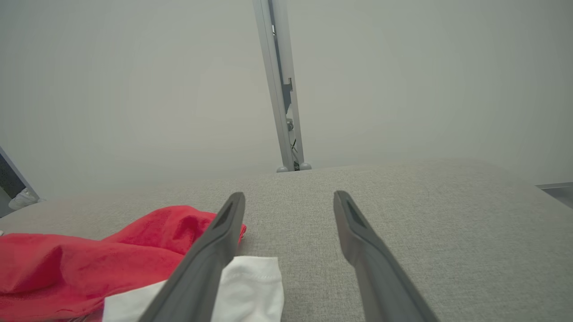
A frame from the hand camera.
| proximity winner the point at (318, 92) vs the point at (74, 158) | point at (318, 92) |
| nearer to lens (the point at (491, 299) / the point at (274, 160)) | point at (491, 299) |
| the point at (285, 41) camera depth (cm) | 56.2 |
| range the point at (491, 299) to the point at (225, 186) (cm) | 36.9 |
